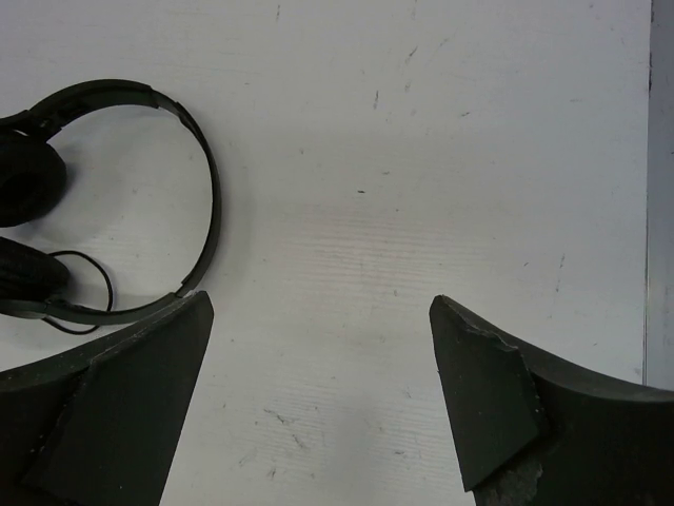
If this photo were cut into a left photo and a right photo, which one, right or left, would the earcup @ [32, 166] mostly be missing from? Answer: Right
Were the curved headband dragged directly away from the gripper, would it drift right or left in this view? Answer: Left
